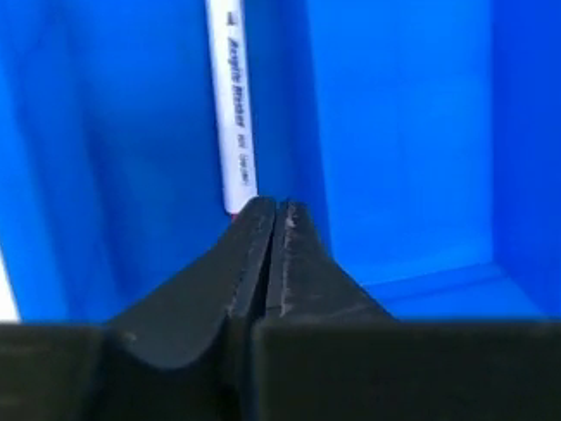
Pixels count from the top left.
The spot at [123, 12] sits 231 millimetres from the camera.
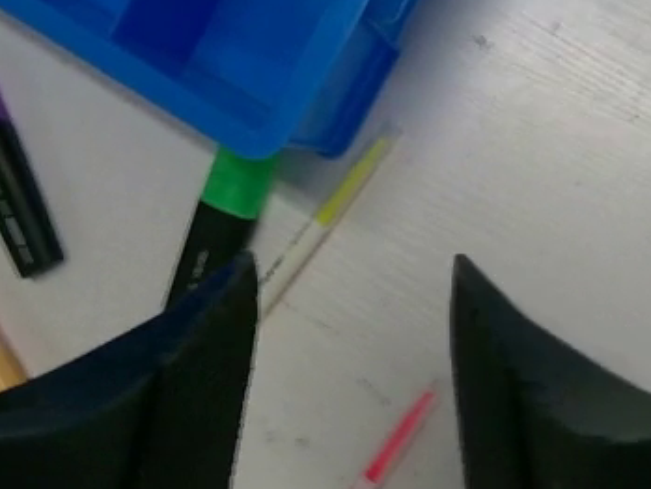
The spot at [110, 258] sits 354 millimetres from the camera.
